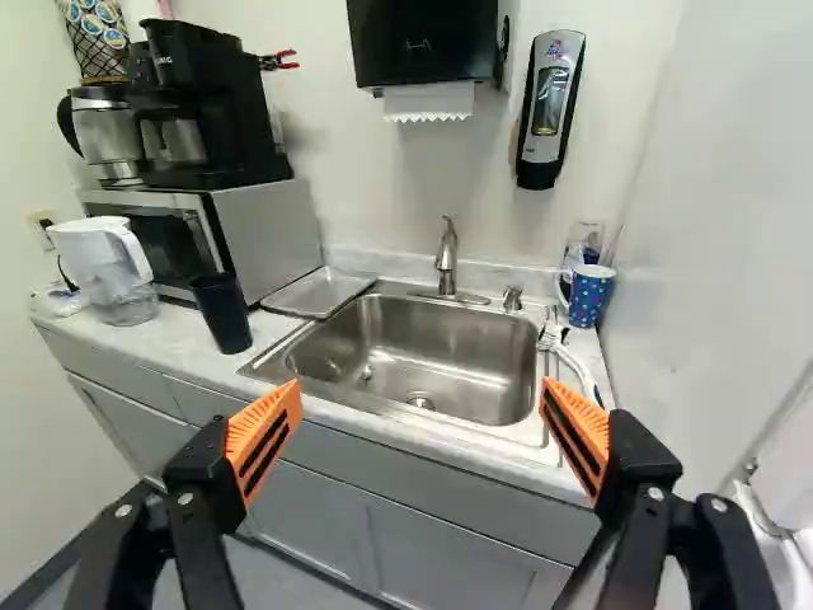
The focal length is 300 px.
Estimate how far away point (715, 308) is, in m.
0.296
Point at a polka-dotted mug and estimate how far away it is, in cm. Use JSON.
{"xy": [591, 280], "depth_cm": 67.3}
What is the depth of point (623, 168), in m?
0.685
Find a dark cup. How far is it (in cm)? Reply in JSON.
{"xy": [219, 295], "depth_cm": 59.0}
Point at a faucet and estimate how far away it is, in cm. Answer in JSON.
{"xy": [447, 253], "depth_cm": 82.3}
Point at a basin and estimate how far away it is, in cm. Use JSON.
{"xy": [447, 359], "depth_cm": 90.6}
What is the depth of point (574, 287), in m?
0.709
